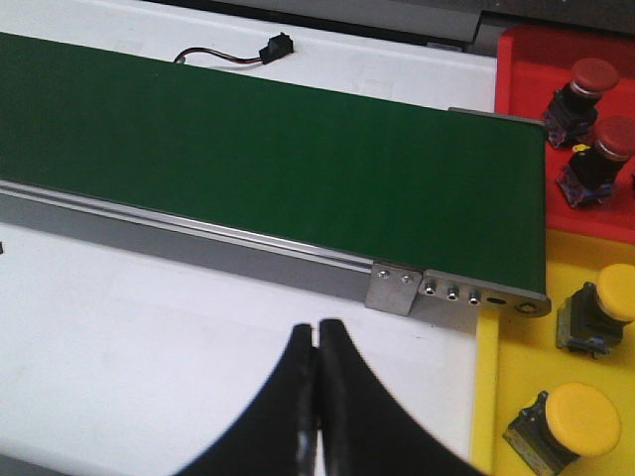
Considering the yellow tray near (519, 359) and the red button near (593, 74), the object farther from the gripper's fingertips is the red button.
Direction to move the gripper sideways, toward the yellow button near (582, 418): right.
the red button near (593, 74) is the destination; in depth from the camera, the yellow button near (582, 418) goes farther
